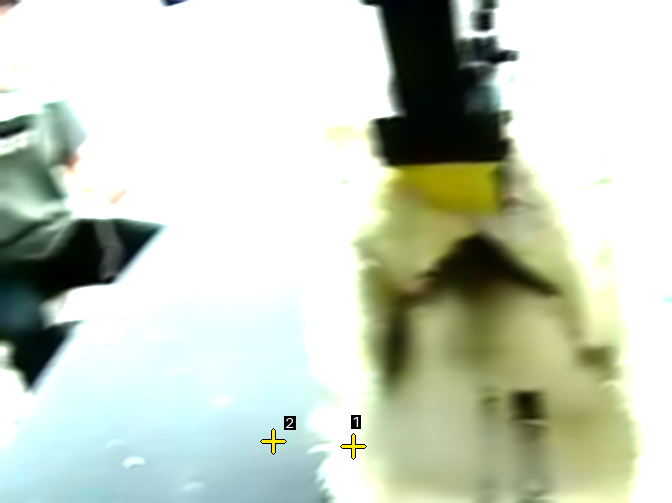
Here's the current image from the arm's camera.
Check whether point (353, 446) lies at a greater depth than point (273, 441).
No.
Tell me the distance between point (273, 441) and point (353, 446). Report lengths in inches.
~3.3 in.
